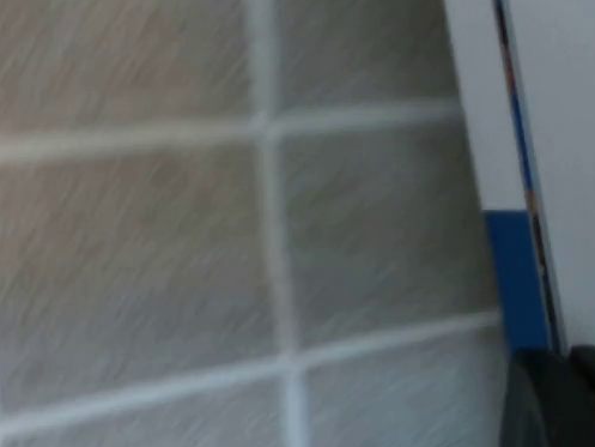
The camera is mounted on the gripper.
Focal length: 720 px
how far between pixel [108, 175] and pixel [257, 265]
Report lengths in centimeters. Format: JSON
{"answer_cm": 4}

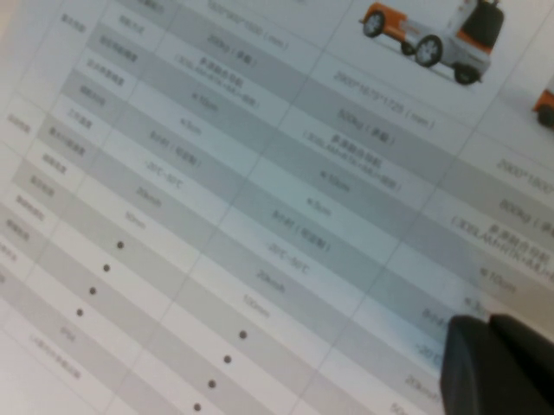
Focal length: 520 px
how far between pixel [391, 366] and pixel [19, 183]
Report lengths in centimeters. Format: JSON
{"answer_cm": 13}

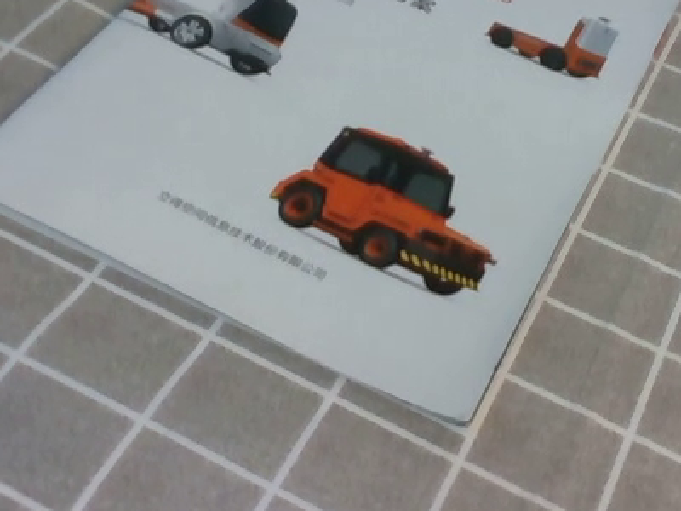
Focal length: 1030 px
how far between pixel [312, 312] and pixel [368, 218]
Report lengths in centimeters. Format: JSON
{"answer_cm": 5}

